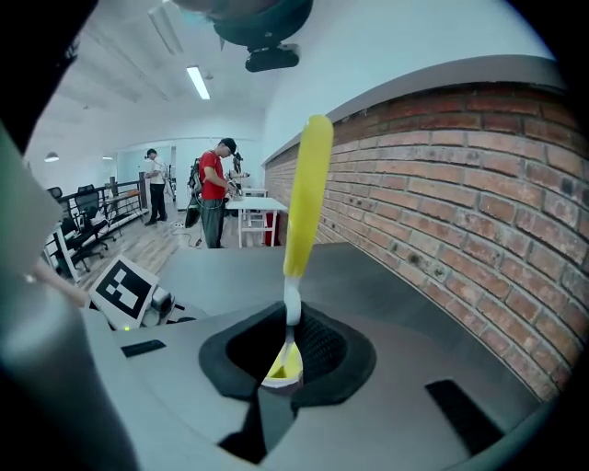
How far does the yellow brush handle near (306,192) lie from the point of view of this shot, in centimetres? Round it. The depth is 7 centimetres.
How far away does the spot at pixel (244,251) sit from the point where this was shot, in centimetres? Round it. Somewhere near 51 centimetres.
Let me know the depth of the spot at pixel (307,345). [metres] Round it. It's roughly 0.08 metres from the lens.
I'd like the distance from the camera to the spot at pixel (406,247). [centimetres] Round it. 43 centimetres from the camera.
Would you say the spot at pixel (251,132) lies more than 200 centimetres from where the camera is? Yes
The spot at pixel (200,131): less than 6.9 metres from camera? Yes
